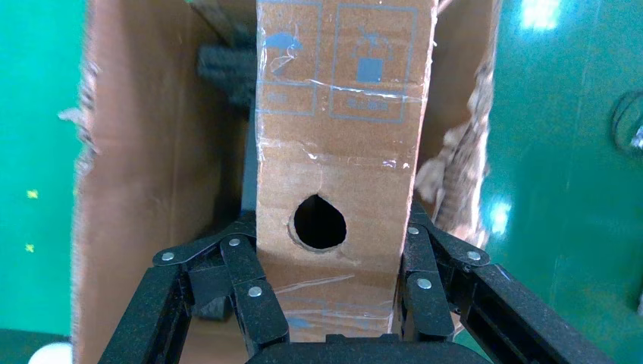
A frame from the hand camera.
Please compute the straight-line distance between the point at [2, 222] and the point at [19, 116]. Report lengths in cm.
15
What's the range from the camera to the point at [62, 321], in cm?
48
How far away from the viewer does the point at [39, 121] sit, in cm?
44
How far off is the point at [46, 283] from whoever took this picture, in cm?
47
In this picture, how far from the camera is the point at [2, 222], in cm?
46
